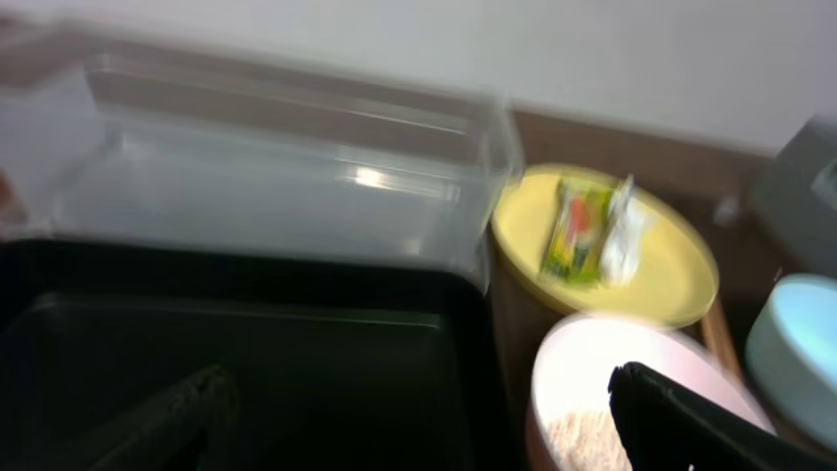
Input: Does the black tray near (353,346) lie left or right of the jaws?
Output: Left, that's it.
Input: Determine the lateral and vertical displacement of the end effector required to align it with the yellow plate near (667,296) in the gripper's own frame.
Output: You'd move 19.5 centimetres right and 11.7 centimetres down.
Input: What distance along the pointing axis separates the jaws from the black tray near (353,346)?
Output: Something like 13.1 centimetres.
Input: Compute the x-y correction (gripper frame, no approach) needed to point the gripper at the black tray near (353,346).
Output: It's 4.0 centimetres left and 10.0 centimetres down.
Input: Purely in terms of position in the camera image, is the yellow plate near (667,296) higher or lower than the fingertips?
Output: The yellow plate near (667,296) is higher in the camera image.
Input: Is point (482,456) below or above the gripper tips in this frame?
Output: In the frame, point (482,456) is below the gripper tips.
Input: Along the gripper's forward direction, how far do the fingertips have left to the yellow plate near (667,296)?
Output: I'd say 20.9 centimetres.
